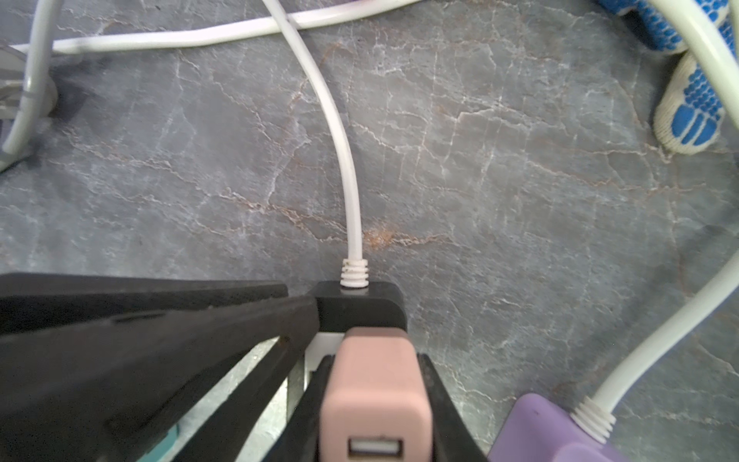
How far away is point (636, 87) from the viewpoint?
13.4 centimetres

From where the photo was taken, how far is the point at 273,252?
0.14 metres

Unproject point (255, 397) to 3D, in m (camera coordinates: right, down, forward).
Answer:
(-0.037, 0.051, 0.081)

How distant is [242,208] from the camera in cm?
14.2

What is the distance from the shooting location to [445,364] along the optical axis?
13.2 cm

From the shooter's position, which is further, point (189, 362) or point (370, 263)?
point (370, 263)

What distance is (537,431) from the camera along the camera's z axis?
11.0cm

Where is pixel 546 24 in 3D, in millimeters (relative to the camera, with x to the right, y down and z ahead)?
(92, -98, 138)

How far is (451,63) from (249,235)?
13.9 centimetres

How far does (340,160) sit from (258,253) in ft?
0.21

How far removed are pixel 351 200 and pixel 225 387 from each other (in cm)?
11.4

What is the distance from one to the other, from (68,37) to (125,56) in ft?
0.13

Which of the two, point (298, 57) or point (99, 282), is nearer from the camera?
point (99, 282)

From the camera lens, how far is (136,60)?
0.493ft

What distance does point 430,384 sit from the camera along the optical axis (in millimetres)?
76

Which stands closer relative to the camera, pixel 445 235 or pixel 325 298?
pixel 325 298

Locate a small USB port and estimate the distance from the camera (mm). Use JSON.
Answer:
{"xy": [375, 447], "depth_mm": 60}

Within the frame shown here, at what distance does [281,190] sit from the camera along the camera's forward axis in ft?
0.46
